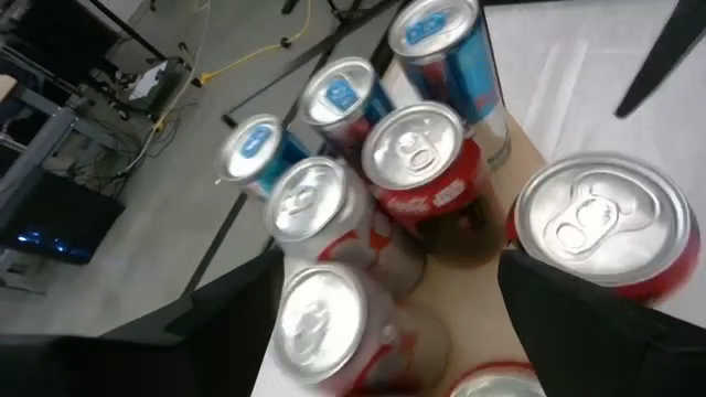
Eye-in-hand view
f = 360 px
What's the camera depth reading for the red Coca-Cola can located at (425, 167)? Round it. Estimated at 17 cm.
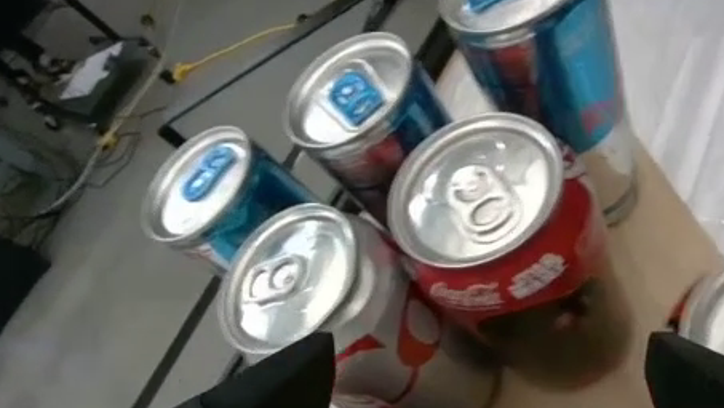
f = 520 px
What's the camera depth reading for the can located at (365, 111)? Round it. Estimated at 17 cm.
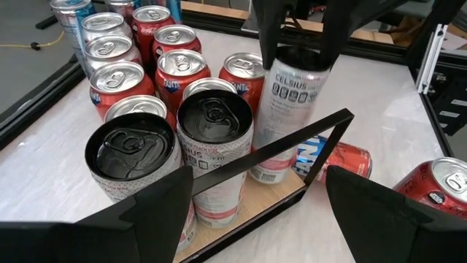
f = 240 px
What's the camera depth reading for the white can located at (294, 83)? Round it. Estimated at 19 cm.
